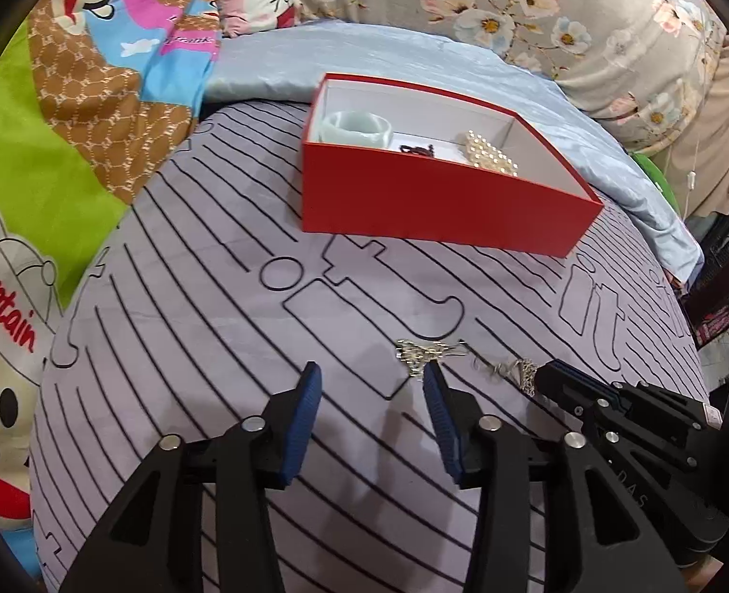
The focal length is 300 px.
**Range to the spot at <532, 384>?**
6.0 in

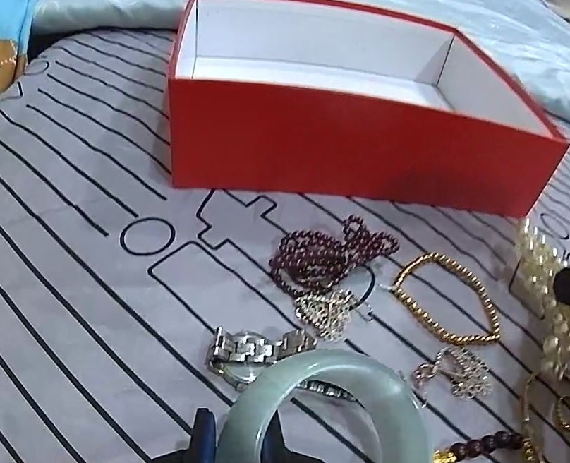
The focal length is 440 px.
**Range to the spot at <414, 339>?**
7.4 in

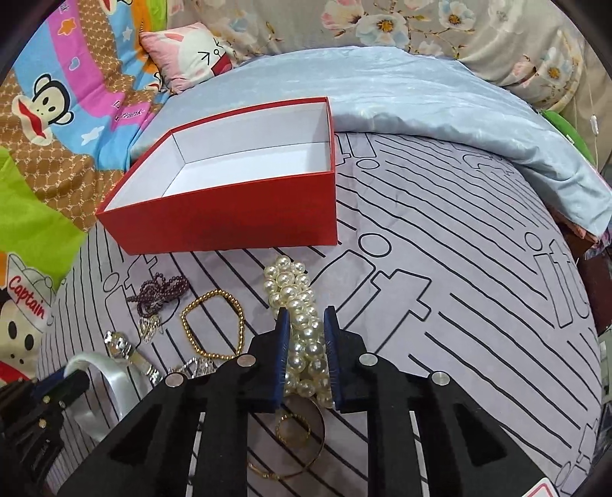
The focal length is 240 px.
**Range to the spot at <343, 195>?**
8.5 in

